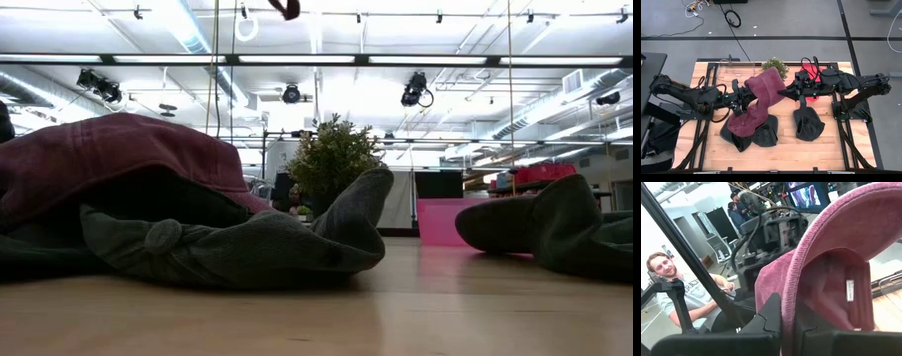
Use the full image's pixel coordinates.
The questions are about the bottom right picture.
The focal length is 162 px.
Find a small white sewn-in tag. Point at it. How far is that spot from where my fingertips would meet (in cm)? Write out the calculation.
Where the fingertips would meet: pixel (782, 300), depth ≈ 10.9 cm
Small white sewn-in tag: pixel (849, 290), depth ≈ 16.4 cm
Ahead = object depth - fingertip depth = 16.4 - 10.9 = 5.5 cm
Right of the fingertips ≈ 7.4 cm
Down from the fingertips ≈ -0.1 cm
Total distance = sqrt(ahead^2 + right^2 + down^2) = sqrt(5.5^2 + 7.4^2 + (-0.1)^2) = 9.2 cm
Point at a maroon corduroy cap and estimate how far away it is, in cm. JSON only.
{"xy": [842, 261], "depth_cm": 16.4}
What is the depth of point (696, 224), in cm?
483.8
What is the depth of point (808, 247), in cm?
7.9
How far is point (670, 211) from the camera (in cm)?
442.8
